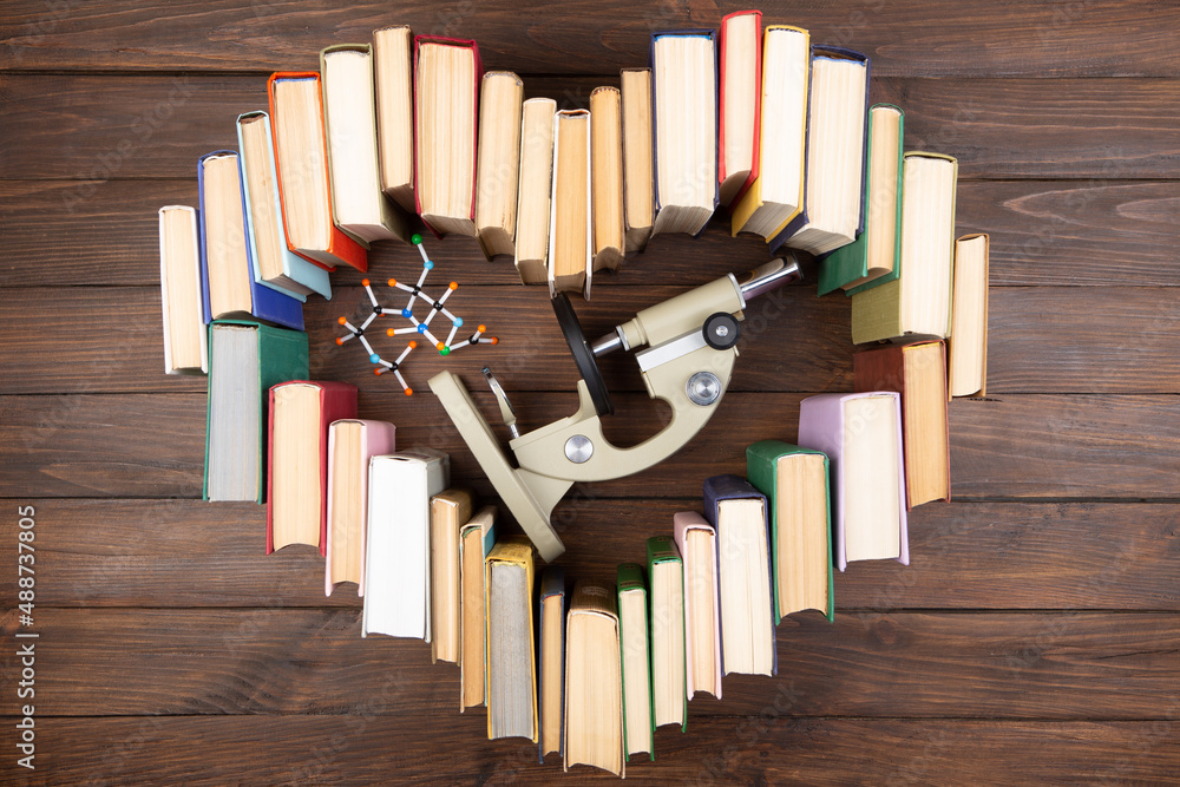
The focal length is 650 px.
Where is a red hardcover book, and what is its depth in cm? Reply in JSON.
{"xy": [309, 179], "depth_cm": 44.3}
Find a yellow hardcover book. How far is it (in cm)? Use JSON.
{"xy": [778, 133], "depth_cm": 41.7}
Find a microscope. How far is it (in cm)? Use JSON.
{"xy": [578, 440], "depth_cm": 46.6}
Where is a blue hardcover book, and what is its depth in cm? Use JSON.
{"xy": [738, 570], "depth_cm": 44.9}
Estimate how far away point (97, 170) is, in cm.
52.4
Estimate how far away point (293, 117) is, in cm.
43.7
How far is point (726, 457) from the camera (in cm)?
52.3
